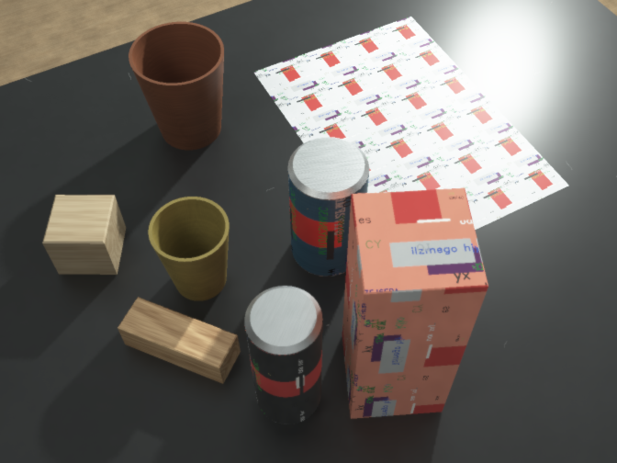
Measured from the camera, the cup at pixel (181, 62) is seventy-five centimetres away.
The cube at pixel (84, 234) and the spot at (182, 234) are eight centimetres apart.
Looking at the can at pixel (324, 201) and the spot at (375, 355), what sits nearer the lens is the spot at (375, 355).
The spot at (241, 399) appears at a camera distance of sixty-one centimetres.
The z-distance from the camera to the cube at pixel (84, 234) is sixty-four centimetres.
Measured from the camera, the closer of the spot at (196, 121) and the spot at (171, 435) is the spot at (171, 435).
